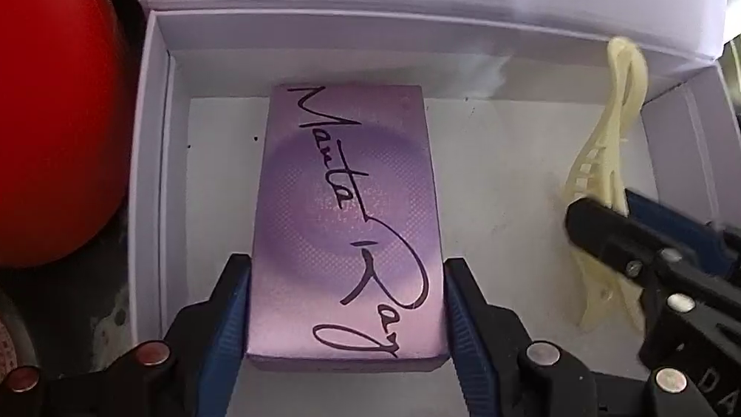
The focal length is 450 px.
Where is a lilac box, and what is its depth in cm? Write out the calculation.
Location: (346, 267)
Edge pixels: (255, 227), (439, 227)
Size in pixels = 439 - 255 = 184 px
Physical size ≈ 5.0 cm
Depth = focal length · physical size / size in pixels = 450 · 5.0 / 184 = 12.2 cm
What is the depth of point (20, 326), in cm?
12.1
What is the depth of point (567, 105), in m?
0.188
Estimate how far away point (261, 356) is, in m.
0.098
